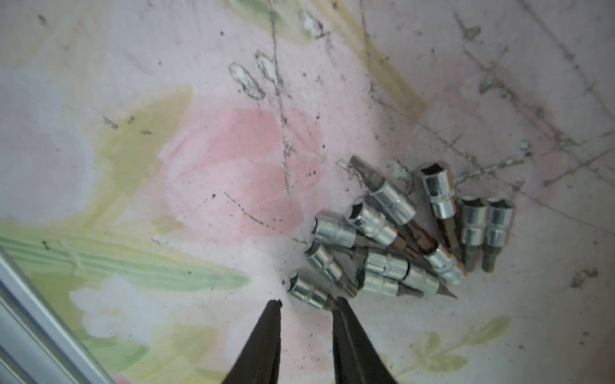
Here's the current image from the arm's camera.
Comparing how far the spot at pixel 526,254 and the spot at pixel 187,70 are from the camera, the nearer is the spot at pixel 187,70.
Along the camera's viewing axis, the spot at pixel 463,294 is 112 millimeters out.
The camera sees the spot at pixel 476,361 at a depth of 126 millimeters.
Seen from the camera, the spot at pixel 62,274 lies at a depth of 107 millimeters.
Along the camera's viewing axis, the spot at pixel 494,252 is 95 millimeters out.
The spot at pixel 526,254 and the spot at pixel 494,252 are 26 millimeters apart.
